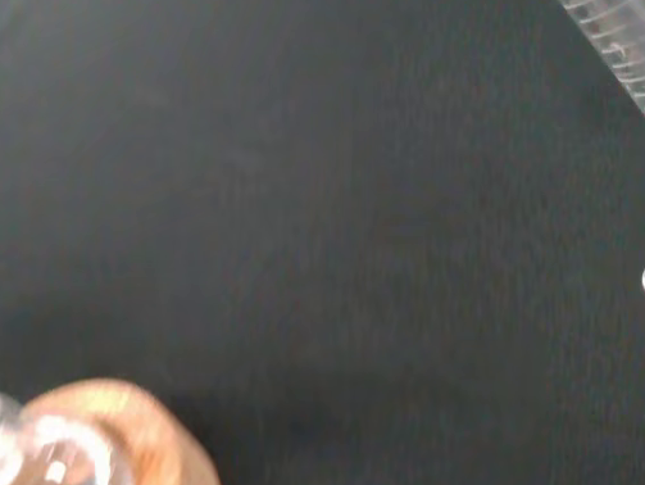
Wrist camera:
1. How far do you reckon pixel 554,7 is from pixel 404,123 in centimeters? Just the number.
8.4
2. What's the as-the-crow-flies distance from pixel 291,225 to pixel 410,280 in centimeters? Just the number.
5.8
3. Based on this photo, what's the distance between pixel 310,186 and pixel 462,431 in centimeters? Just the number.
12.4
